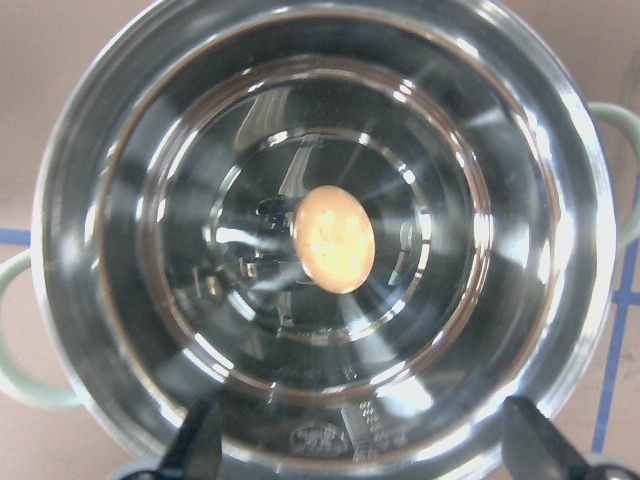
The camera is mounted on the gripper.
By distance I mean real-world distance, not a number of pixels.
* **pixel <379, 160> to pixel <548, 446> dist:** 7.7 inches
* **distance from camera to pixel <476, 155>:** 9.9 inches
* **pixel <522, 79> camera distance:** 7.8 inches
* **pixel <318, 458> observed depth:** 8.8 inches
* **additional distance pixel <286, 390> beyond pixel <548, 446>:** 5.8 inches
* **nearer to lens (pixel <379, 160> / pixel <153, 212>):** Pixel <153, 212>
